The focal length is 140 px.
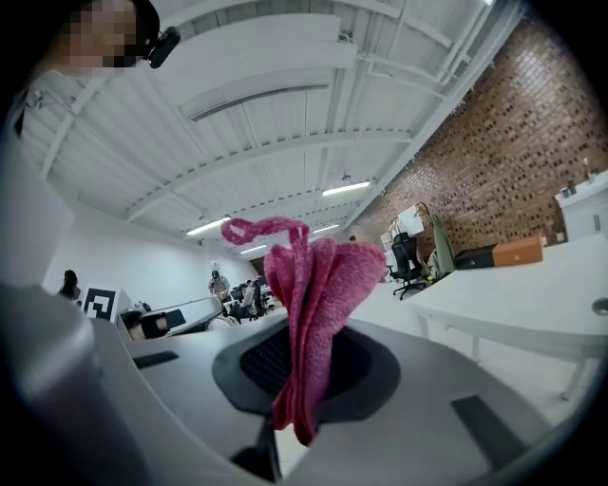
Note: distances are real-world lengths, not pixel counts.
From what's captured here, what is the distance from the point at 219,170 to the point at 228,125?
0.681m

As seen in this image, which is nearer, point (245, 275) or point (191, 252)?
point (191, 252)

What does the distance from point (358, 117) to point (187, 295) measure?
5299 millimetres

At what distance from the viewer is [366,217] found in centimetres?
485.7

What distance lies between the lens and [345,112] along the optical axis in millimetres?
1596

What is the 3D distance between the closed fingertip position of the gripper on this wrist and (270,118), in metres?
2.189

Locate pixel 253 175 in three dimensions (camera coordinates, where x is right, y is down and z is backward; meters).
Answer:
(-1.016, -1.264, -2.424)

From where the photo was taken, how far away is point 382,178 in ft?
11.074

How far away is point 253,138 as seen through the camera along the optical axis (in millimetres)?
1679

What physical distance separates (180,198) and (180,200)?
66mm

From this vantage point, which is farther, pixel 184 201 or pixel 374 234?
pixel 374 234

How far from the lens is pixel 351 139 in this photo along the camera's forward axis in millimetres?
1957

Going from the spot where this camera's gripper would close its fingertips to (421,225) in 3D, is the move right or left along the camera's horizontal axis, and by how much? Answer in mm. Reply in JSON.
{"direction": "right", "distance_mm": 2057}

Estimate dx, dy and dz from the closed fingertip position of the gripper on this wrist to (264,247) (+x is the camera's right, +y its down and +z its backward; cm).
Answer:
(-155.2, 11.2, -493.8)

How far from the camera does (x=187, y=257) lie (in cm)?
342.7

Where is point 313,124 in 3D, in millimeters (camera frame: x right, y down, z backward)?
(78, -1719, -1729)

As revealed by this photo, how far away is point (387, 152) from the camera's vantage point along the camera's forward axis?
2.614 metres

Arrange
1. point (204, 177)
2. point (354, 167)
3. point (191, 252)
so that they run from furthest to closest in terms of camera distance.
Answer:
point (191, 252) > point (354, 167) > point (204, 177)

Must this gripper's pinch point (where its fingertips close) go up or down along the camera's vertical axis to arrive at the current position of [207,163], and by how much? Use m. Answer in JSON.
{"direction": "up", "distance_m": 1.280}

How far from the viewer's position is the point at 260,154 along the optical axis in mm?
1850

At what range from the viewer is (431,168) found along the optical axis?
1.913m

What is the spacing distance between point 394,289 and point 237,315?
12.243 feet

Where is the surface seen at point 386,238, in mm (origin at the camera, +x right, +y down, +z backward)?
(2186, -112, -3684)

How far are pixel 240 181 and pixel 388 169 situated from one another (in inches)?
136.69

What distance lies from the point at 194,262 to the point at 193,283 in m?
0.671

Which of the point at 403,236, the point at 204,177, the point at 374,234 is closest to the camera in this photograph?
the point at 204,177

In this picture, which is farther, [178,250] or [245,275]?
[245,275]
